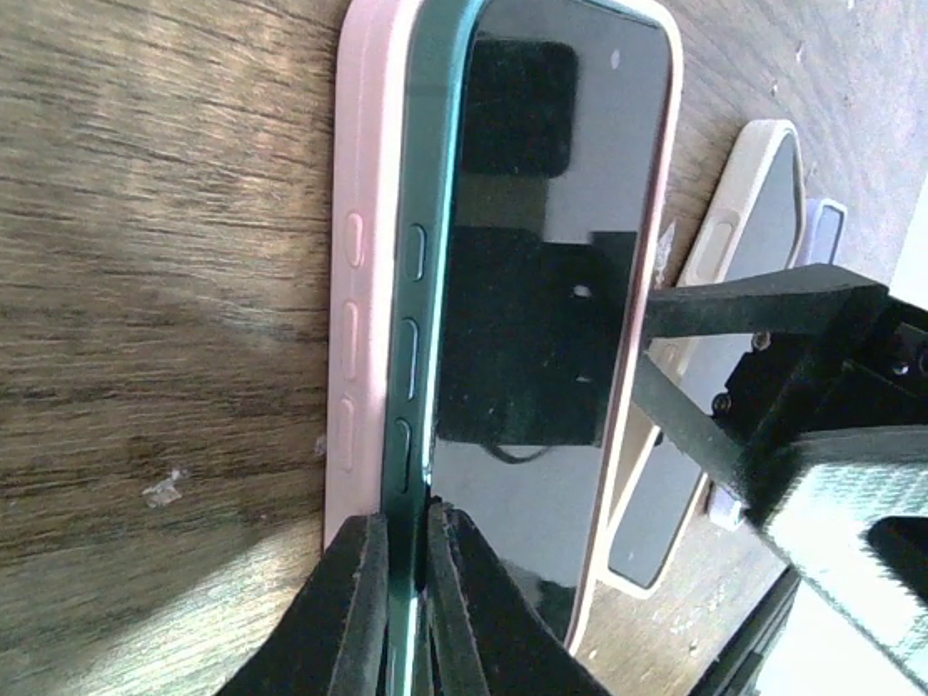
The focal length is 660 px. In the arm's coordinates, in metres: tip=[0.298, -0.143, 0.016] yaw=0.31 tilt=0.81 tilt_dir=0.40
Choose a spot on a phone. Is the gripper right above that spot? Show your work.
Phone: pixel (544, 85)
Where the gripper would land: (404, 551)
Offset right in the picture ≈ 0.027 m
Offset up in the picture ≈ 0.063 m
Picture right, in the arm's axes = (cos(yaw), sin(yaw)) = (cos(0.31), sin(0.31)) = (0.952, 0.305)
Picture up, in the arm's axes = (-sin(yaw), cos(yaw)) = (-0.305, 0.952)
Move = offset right · picture right + offset up · picture up = 0.027 · (0.952, 0.305) + 0.063 · (-0.305, 0.952) = (0.006, 0.068) m
Target = tip + move = (0.298, -0.143) + (0.006, 0.068) = (0.304, -0.075) m
Length of the move = √(0.006² + 0.068²) = 0.068 m
Lined up (within 0.02 m)? 0.068 ≥ 0.02, so no
